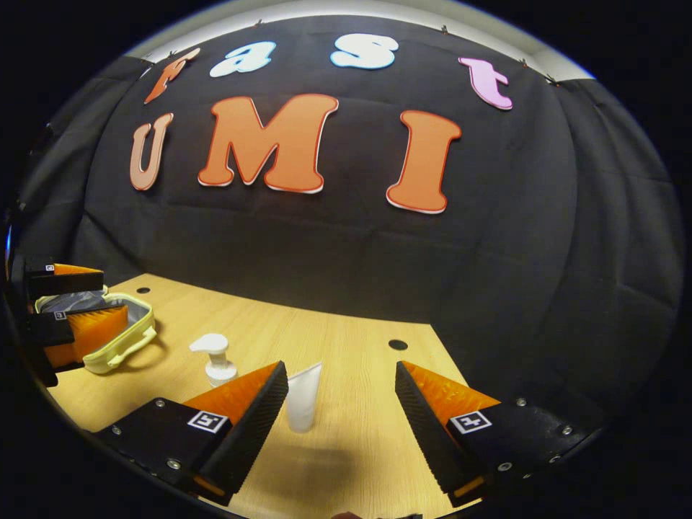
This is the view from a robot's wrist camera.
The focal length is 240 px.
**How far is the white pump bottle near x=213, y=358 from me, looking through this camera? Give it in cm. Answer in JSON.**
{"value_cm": 20.7}

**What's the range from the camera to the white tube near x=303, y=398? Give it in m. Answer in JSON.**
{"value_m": 0.244}

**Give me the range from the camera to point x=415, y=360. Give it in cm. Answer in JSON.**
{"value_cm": 49.0}

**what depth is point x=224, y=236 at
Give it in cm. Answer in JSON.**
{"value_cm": 59.3}

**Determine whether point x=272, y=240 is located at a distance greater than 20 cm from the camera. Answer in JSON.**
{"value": true}

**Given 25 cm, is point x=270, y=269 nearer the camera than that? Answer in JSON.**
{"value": false}

